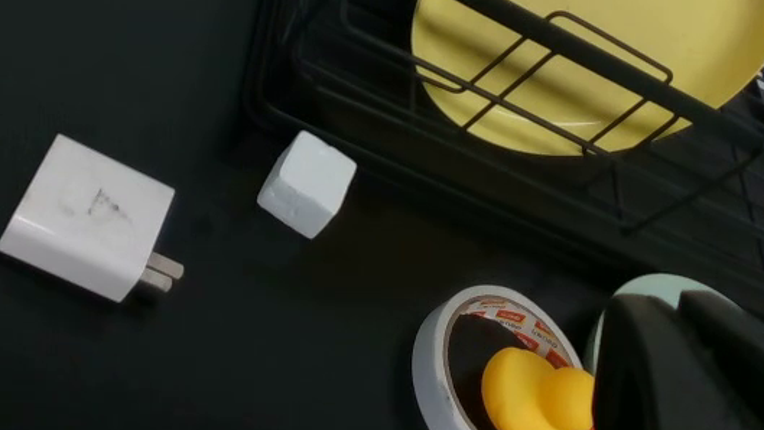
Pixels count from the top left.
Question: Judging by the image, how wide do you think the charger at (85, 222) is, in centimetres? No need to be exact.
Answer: Something like 7cm.

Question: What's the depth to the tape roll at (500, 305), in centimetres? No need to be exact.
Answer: It's 45cm away.

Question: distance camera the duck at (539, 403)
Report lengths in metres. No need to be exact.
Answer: It's 0.41m away.

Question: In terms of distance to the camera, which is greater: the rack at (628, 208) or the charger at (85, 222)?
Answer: Looks like the rack.

